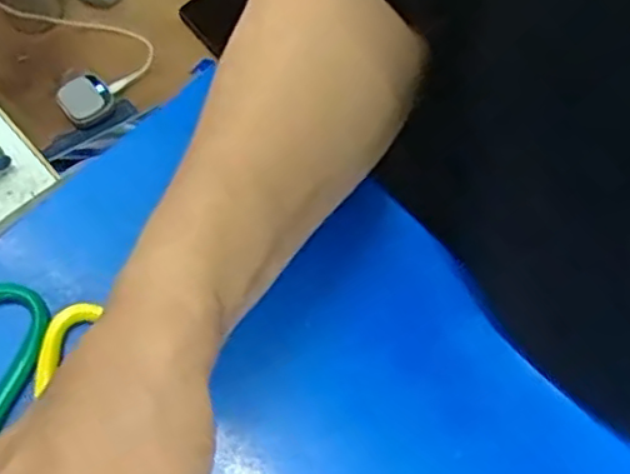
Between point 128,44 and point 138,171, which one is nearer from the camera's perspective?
point 138,171

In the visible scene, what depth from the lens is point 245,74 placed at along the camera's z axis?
0.31 metres

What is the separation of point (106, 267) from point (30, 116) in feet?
1.86

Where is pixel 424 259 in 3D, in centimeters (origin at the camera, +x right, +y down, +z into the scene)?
(5.8, 1.2, 41.9)

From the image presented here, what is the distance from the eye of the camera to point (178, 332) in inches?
9.45

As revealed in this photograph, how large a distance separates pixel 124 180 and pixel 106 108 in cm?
49.4

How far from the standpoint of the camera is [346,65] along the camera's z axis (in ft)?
1.06

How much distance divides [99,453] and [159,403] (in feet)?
0.07

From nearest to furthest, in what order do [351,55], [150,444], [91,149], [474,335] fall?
[150,444] → [351,55] → [474,335] → [91,149]

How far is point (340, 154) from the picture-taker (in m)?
0.32

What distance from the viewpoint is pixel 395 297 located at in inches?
16.35

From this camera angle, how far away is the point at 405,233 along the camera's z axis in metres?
0.41

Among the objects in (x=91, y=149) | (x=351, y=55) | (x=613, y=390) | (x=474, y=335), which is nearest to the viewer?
(x=351, y=55)

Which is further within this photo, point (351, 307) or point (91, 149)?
point (91, 149)

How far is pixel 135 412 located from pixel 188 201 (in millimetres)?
79

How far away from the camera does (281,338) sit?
394 mm

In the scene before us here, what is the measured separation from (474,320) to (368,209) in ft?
0.29

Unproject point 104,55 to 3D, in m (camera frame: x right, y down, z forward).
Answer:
(-0.263, -0.227, 0.933)

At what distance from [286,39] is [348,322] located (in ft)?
0.53

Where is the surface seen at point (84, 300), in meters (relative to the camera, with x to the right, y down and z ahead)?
(-0.121, 0.033, 0.389)

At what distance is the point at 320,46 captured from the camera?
0.32 meters

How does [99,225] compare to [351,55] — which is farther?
[99,225]

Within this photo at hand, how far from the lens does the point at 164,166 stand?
0.41 meters
